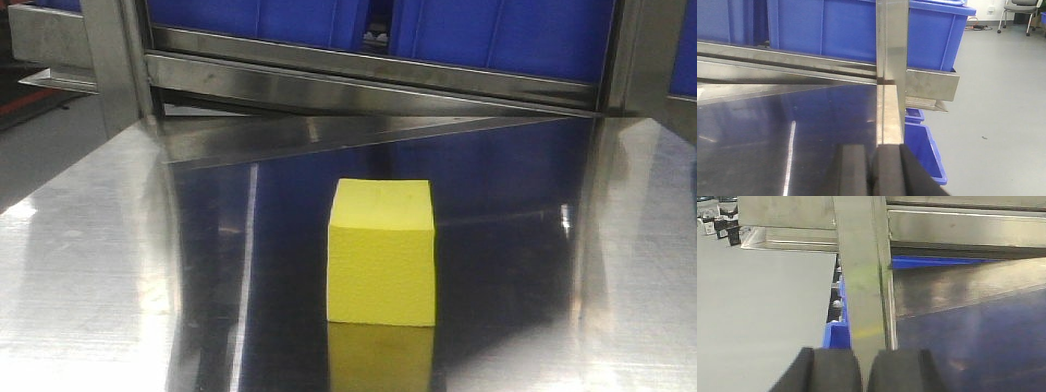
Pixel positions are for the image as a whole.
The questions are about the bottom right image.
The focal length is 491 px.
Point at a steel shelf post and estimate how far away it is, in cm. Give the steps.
Position in the image: (856, 201)
Opposite edges: (835, 216), (886, 210)
Size in pixels = √((886 − 835)² + (216 − 210)²) = 51 px
Real size ≈ 6.1 cm
Distance = focal length × real size / size in pixels = 491 × 6.1 / 51 = 58.7 cm
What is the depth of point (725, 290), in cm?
252.5
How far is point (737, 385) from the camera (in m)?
1.689
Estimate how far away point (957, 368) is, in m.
0.380
